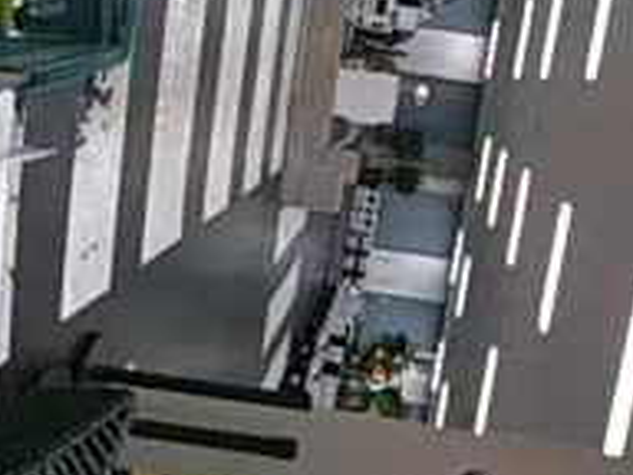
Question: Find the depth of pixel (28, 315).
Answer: approx. 243.6 cm

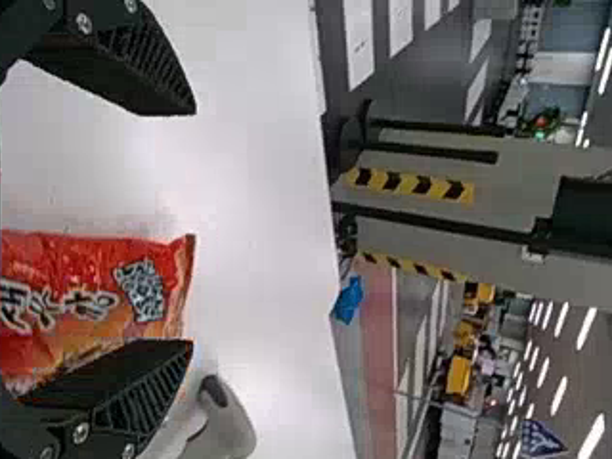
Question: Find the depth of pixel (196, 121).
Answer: approx. 41.0 cm

